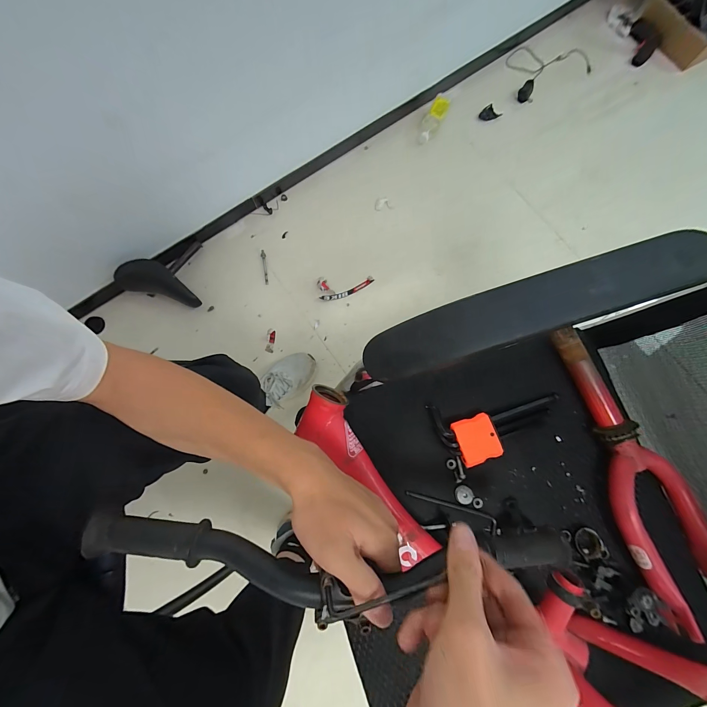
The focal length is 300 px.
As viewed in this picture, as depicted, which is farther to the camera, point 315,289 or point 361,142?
point 361,142

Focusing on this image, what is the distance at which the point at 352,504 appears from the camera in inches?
9.80

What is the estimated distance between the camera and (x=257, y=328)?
2.962 ft

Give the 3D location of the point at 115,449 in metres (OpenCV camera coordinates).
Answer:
(-0.302, 0.121, 0.383)

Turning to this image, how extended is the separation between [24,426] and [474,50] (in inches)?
54.86

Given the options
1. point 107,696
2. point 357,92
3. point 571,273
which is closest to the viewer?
point 571,273

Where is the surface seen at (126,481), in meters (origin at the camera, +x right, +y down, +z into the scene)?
(-0.288, 0.162, 0.383)

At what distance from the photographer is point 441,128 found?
1.00m

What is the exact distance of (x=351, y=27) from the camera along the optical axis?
0.53 meters

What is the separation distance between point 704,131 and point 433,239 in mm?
969

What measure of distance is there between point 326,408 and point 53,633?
39.6 cm

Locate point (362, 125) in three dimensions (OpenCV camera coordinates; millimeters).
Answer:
(28, -721, 955)

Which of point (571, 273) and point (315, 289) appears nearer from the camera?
point (571, 273)

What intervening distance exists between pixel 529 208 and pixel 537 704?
1.11 meters

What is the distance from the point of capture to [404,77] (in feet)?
2.86

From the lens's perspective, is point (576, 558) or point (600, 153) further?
point (600, 153)

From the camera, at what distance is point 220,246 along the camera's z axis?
3.103 ft

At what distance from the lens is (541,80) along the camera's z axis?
1.04 m

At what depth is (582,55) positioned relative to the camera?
1.06 metres

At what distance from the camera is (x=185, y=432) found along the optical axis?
0.28 m

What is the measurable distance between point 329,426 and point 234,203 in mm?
823

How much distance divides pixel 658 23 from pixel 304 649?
217.9 cm

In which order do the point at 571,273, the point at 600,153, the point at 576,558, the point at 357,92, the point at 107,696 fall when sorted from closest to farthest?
the point at 571,273
the point at 107,696
the point at 576,558
the point at 357,92
the point at 600,153
